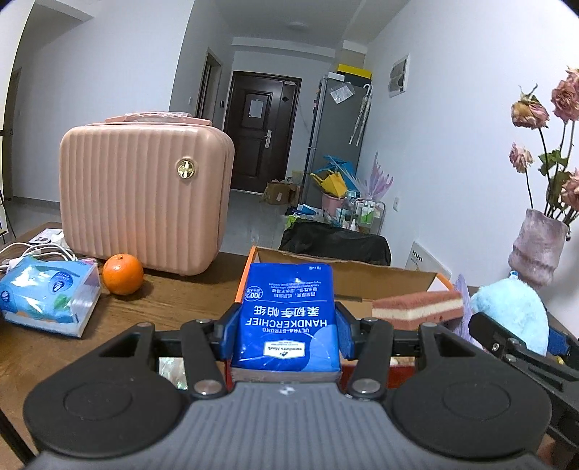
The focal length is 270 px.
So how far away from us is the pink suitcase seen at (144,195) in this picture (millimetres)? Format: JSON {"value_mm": 351}
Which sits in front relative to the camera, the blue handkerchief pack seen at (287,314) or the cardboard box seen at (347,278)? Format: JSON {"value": "blue handkerchief pack"}
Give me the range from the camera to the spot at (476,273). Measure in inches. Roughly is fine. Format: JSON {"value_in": 35}
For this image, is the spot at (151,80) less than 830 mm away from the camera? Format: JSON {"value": false}
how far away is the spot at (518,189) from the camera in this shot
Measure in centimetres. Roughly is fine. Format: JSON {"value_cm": 68}
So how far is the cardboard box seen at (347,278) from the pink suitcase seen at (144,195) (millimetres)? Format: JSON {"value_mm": 338}
